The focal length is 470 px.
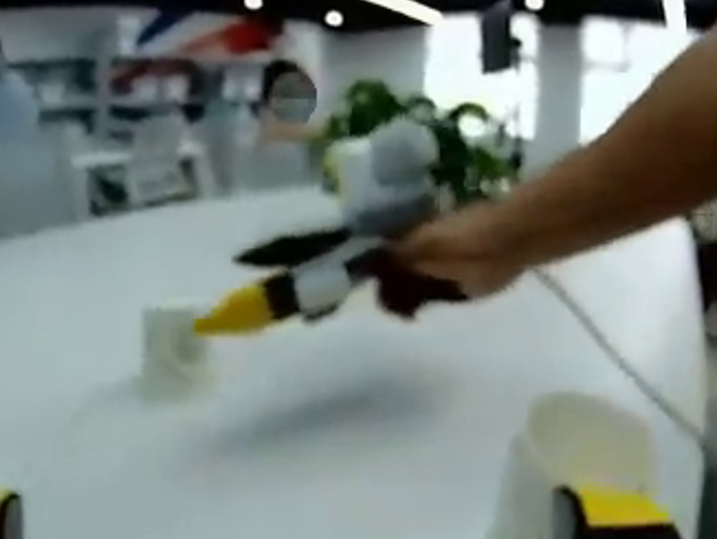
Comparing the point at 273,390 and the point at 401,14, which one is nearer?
the point at 273,390

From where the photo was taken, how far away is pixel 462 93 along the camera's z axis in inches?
220.24

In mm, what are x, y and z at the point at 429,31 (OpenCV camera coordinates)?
(1051, -3130, 5624)

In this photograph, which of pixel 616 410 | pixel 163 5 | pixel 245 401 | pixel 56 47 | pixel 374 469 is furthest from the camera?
pixel 163 5

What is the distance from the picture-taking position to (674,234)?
1325 mm

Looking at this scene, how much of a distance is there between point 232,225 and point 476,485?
80.6cm

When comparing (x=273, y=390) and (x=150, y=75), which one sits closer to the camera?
(x=273, y=390)

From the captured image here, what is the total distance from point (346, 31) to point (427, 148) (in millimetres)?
6865

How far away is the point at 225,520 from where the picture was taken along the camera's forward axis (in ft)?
0.82

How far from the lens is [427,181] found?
1.058 ft

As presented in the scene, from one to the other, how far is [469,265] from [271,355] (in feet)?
0.75

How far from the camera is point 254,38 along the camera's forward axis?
5.63m

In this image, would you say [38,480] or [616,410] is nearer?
[616,410]

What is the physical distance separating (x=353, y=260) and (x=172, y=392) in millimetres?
202

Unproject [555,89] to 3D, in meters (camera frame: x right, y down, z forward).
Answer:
(2.437, -2.154, 5.015)

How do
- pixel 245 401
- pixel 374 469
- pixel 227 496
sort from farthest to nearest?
pixel 245 401 → pixel 374 469 → pixel 227 496

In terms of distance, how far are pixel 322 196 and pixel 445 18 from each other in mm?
5301

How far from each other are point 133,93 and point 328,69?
3031 mm

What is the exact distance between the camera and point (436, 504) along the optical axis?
0.28 meters

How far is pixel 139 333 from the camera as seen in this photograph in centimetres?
47.9

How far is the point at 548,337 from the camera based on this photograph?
0.54m

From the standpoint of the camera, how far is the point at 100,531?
221 mm

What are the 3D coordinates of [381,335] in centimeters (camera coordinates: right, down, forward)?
(2.7, 7.3, 51.9)
